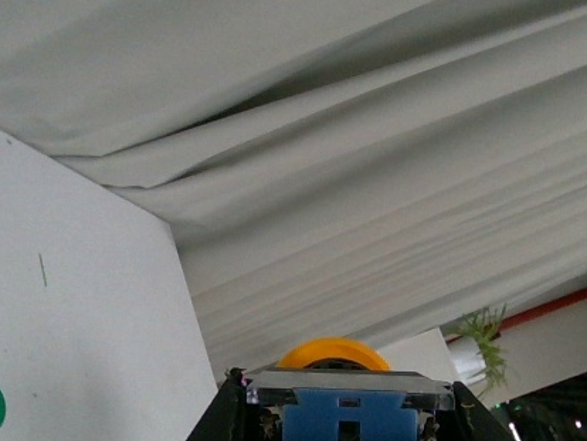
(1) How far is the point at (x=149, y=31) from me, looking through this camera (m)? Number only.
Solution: 0.532
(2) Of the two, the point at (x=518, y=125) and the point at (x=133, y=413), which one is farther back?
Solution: point at (x=518, y=125)
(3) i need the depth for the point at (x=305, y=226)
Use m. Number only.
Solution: 0.968
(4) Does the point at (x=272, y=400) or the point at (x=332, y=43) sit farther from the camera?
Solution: point at (x=332, y=43)
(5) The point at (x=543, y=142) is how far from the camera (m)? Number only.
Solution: 0.896
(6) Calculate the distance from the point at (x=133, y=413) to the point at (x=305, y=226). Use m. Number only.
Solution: 0.440
